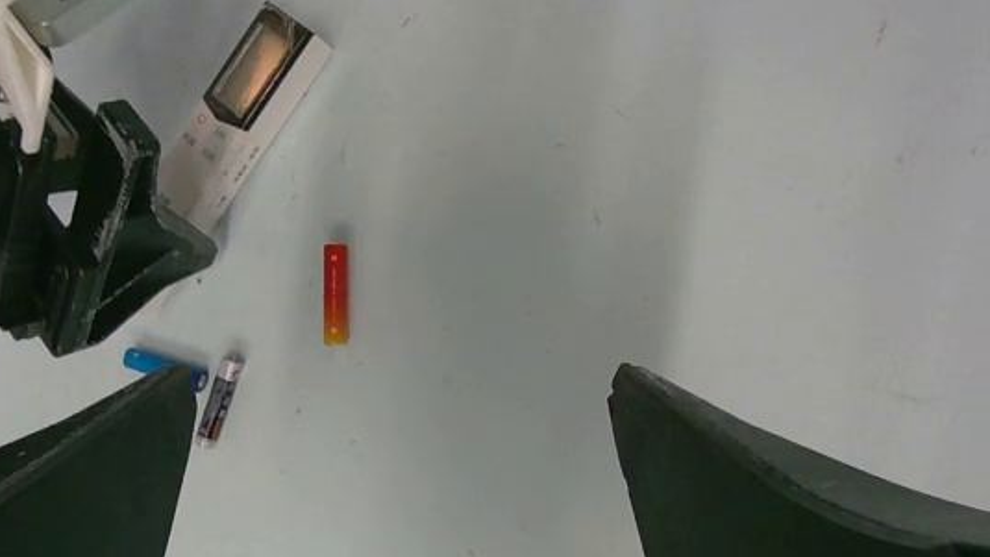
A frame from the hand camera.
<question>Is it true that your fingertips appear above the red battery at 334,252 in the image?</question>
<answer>No.</answer>
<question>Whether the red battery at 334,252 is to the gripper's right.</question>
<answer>no</answer>
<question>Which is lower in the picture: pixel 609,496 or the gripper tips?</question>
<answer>In the picture, pixel 609,496 appears lower than the gripper tips.</answer>
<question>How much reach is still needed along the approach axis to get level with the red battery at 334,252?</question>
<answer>Looks like 13.0 cm.</answer>
